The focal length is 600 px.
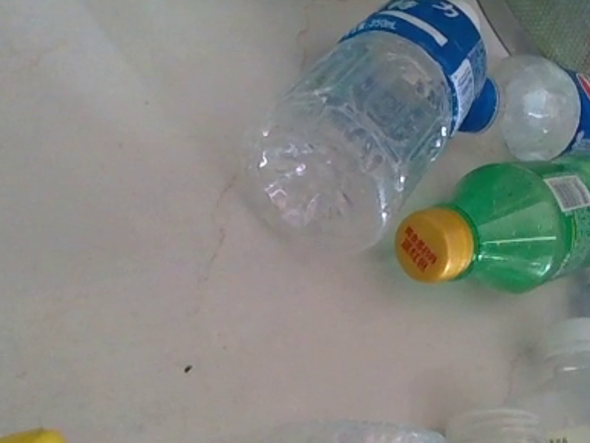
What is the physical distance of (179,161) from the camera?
22.7 cm

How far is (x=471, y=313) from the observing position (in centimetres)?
28.5

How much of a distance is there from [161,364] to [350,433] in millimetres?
67

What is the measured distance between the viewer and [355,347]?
239 millimetres

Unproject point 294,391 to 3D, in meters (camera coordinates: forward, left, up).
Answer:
(0.217, 0.000, -0.062)

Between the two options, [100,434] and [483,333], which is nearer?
[100,434]

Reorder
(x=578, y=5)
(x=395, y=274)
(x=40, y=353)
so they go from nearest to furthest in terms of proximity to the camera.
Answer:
(x=40, y=353) < (x=395, y=274) < (x=578, y=5)

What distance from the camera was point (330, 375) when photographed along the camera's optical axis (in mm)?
228

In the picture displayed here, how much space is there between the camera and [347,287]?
0.249m

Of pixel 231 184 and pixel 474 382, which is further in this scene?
pixel 474 382

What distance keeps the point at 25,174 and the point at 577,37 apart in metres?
0.337

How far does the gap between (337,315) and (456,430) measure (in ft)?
0.208

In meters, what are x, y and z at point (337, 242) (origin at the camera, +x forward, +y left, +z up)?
(0.227, -0.016, -0.008)

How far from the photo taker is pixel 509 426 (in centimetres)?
21.6

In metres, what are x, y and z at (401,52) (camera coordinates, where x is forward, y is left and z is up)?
(0.228, -0.041, 0.065)

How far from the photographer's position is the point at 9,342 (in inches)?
6.89

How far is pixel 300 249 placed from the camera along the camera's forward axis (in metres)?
0.243

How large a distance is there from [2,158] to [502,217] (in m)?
0.183

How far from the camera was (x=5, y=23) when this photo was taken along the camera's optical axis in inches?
8.28

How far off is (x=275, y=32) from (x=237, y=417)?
17.2 centimetres

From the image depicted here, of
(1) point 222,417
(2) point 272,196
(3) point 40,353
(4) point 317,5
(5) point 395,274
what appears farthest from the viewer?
(4) point 317,5

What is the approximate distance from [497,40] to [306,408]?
11.74 inches

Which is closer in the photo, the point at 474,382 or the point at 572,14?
the point at 474,382
